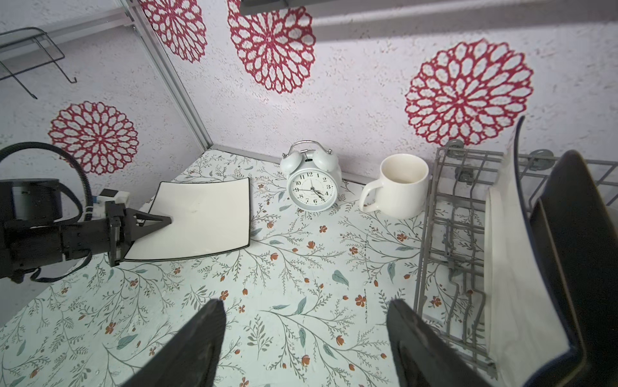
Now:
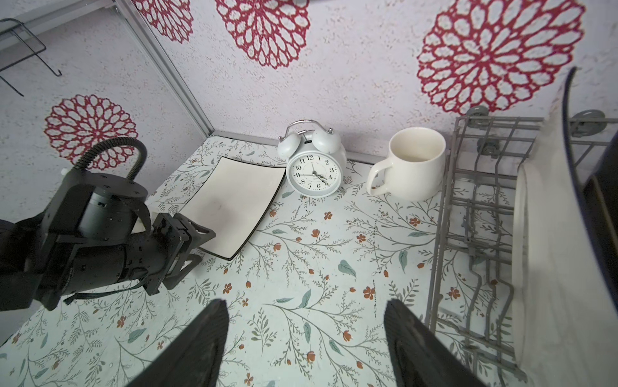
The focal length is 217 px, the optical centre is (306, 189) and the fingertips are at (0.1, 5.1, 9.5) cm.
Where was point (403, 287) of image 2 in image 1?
[391, 296]
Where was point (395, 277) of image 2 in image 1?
[384, 286]
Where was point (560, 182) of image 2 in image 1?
[514, 205]
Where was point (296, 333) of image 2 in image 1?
[291, 338]
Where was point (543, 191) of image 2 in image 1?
[503, 213]
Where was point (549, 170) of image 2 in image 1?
[507, 195]
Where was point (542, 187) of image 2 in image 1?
[502, 209]
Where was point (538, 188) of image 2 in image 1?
[500, 210]
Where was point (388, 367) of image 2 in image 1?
[378, 369]
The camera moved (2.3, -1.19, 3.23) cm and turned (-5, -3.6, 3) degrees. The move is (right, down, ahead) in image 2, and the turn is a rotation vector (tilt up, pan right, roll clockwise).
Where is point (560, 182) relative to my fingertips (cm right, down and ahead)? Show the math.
Match in image 1: (514, 205)
Lens distortion: small
With the camera's turn undone = (514, 205) rotated by (5, 3.6, -3) degrees = (542, 174)
Parallax in x = 542 - 560 = -18 px
Pixels from centre = 542 - 306 = 236 px
Depth = (focal length × move right - pixels from centre × move ahead) / parallax = (217 × 2.3 - 236 × 3.23) / (-18) = (499.1 - 762.28) / (-18) = -263.18 / (-18) = 14.6 cm
Right of the camera = (x - centre x) × depth / focal length = (560 - 306) × 14.6 / 217 = 17.1 cm
Down from the camera = (y - centre y) × depth / focal length = (182 - 189) × 14.6 / 217 = -0.5 cm
From the fingertips = (right, down, depth) - fingertips = (17.1, -0.5, 14.6) - (0.1, 5.1, 9.5) = (17.0, -5.6, 5.1) cm
If I closed now, would that point be between the fingertips? no
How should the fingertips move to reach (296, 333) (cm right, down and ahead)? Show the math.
Match in image 1: (291, 338)
Lens distortion: small
With the camera's turn undone = (291, 338) rotated by (5, 3.6, -3) degrees = (312, 312)
Parallax in y = 312 - 333 = -21 px
Pixels from centre = 312 - 189 = 123 px
Depth = (focal length × move down - pixels from centre × move ahead) / parallax = (217 × (-1.19) - 123 × 3.23) / (-21) = (-258.23 - 397.29) / (-21) = -655.52 / (-21) = 31.2 cm
Right of the camera ≈ -1.5 cm
Down from the camera ≈ 19.3 cm
From the fingertips = (right, down, depth) - fingertips = (-1.5, 19.3, 31.2) - (0.1, 5.1, 9.5) = (-1.6, 14.2, 21.7) cm
If I closed now, would that point be between the fingertips? no
